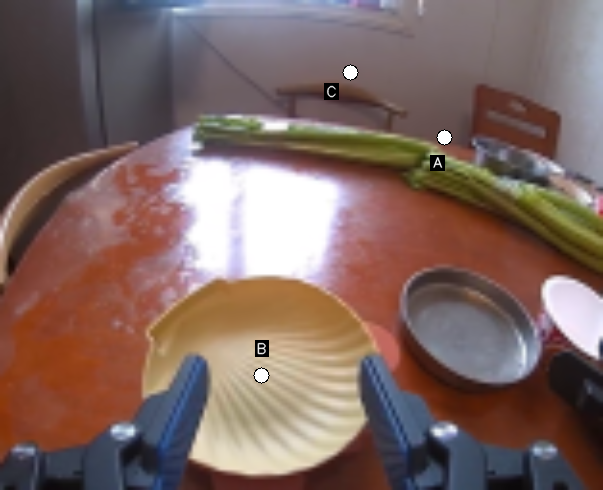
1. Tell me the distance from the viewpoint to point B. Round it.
21 centimetres
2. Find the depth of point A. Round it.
140 centimetres
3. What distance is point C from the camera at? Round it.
126 centimetres
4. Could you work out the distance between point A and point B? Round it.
146 centimetres
